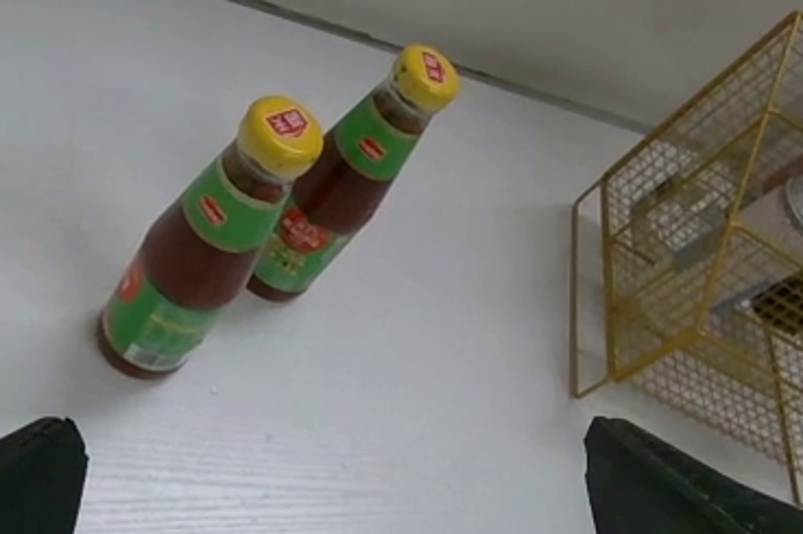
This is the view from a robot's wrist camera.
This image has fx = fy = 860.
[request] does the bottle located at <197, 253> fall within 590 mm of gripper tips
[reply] yes
